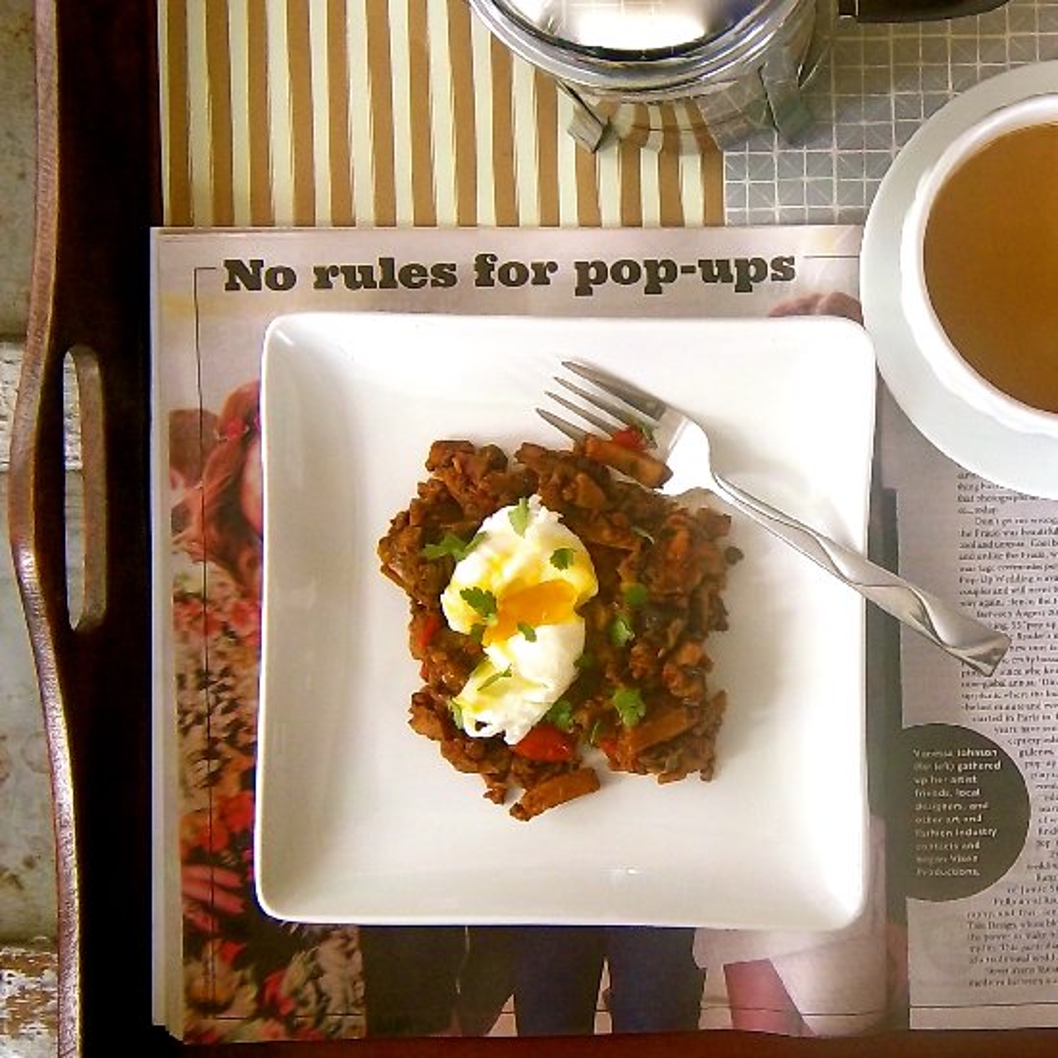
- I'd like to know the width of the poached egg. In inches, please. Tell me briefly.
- Best guess: 2.1 in.
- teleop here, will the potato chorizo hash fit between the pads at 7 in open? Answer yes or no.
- Yes.
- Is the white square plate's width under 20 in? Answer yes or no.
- Yes.
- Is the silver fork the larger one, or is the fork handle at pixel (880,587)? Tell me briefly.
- That's the silver fork.
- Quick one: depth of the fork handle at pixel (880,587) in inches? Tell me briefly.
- The camera is 29.1 in from the fork handle at pixel (880,587).
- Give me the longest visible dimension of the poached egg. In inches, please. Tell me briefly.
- Maybe 3.5 in.
